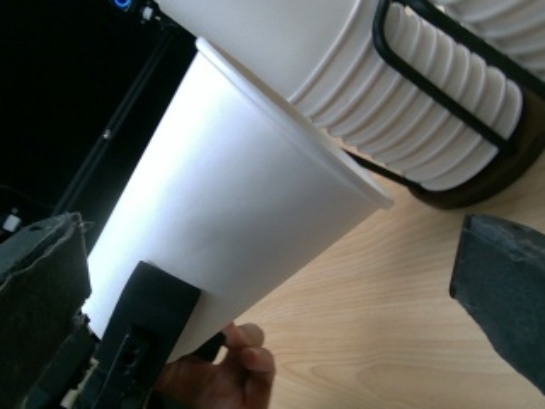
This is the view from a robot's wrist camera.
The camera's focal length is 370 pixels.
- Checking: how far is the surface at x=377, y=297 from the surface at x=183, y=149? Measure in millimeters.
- 237 mm
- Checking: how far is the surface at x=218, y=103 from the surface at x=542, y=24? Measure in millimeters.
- 151 mm
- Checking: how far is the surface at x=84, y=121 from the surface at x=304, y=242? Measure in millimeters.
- 1251 mm
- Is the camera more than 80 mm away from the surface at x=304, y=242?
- yes
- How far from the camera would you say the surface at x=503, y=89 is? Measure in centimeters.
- About 23.8 cm.
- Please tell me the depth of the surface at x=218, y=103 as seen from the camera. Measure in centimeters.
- It's about 10.1 cm away.
